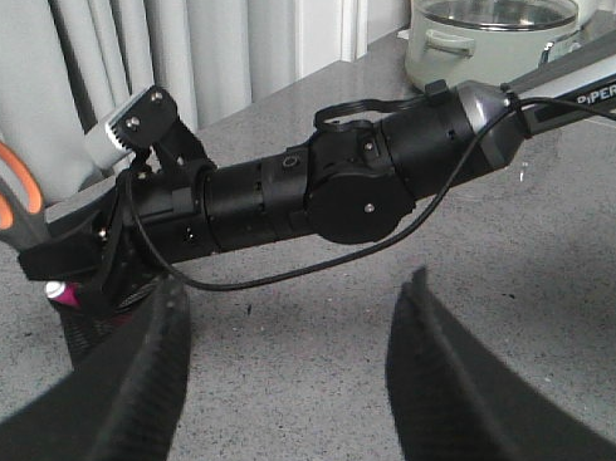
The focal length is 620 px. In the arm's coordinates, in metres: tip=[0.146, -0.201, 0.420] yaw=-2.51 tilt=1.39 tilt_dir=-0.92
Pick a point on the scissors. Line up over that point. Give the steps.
Scissors: at (20, 226)
Spot straight below the gripper: below the picture
Offset right in the picture ≈ -0.182 m
Offset up in the picture ≈ 0.243 m
Picture right, in the arm's axes = (cos(yaw), sin(yaw)) = (cos(-2.51), sin(-2.51)) = (-0.807, -0.590)
Picture up, in the arm's axes = (-sin(yaw), cos(yaw)) = (0.590, -0.807)
Move = offset right × picture right + offset up × picture up = -0.182 × (-0.807, -0.590) + 0.243 × (0.590, -0.807) = (0.290, -0.089) m
New position = tip + move = (0.146, -0.201) + (0.290, -0.089) = (0.436, -0.290) m
Distance to move = √(0.290² + (-0.089)²) = 0.303 m
Lined up already (within 0.02 m)? 0.303 ≥ 0.02, so no
